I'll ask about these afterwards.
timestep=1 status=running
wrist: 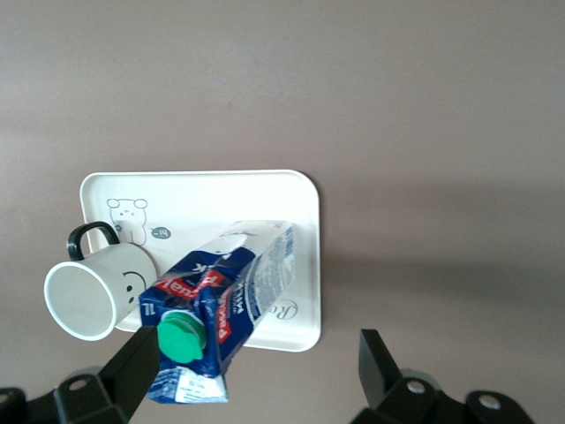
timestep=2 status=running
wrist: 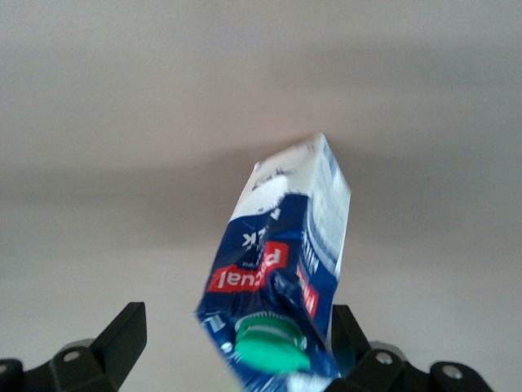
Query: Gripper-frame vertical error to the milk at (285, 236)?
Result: up 3.6 cm
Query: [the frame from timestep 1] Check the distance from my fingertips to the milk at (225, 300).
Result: 7.3 cm
